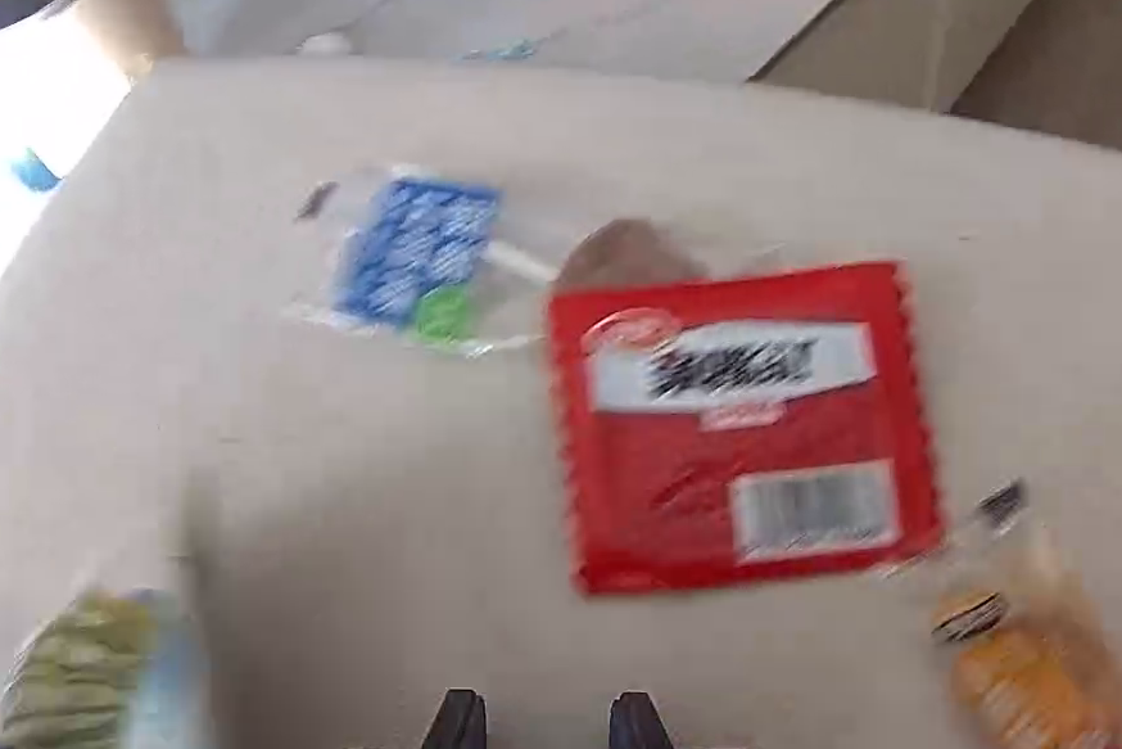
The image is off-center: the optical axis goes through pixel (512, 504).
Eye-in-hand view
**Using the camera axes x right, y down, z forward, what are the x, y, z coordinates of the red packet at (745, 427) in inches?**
1.5, -0.4, 6.8

